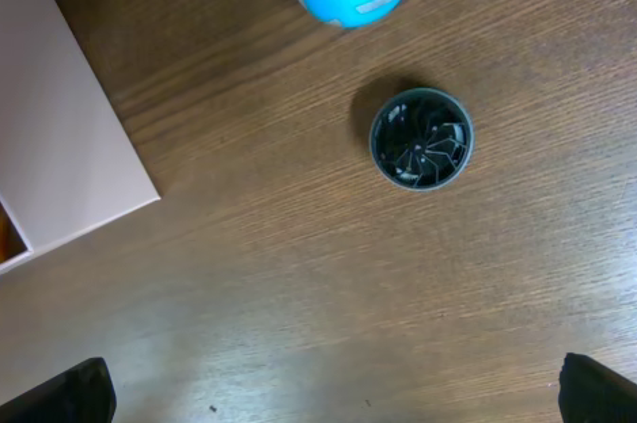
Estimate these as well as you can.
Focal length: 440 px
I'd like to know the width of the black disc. 2.1 inches
